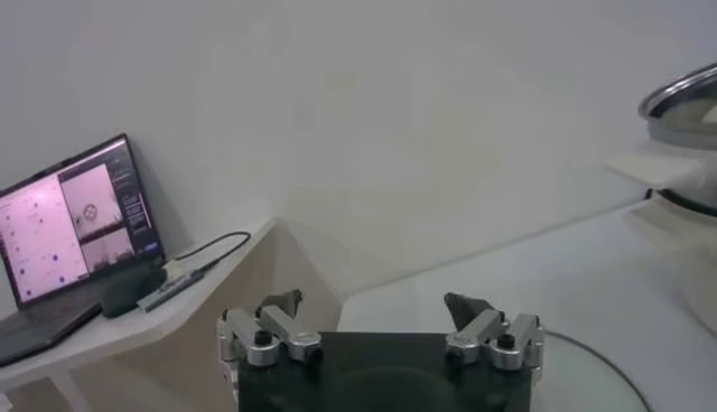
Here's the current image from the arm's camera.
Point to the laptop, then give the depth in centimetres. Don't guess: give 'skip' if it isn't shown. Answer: (66, 219), 71.4 cm
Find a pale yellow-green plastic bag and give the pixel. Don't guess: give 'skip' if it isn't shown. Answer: skip
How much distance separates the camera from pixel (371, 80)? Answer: Around 61.6 cm.
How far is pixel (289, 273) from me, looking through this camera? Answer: Around 74.2 cm.
